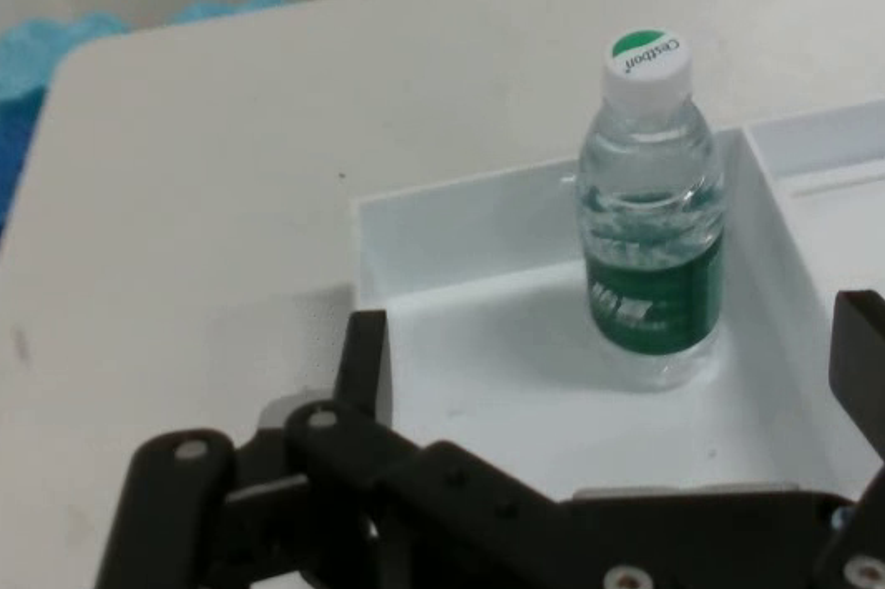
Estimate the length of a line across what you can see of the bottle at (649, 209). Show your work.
Physical span ≈ 5.6 cm
Edges: (578, 209), (723, 209)
Span in the image = 723 − 578 = 145 px
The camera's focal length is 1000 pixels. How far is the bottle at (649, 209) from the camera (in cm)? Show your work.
Depth = focal length × physical span ÷ span in the image = 1000 × 5.6 ÷ 145 = 38.6 cm
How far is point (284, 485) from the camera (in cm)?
12.9
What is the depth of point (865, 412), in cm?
16.7
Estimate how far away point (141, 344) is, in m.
0.532
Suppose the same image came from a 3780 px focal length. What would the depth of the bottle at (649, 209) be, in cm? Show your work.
Depth = focal length × physical span ÷ span in the image = 3780 × 5.6 ÷ 145 = 146.0 cm
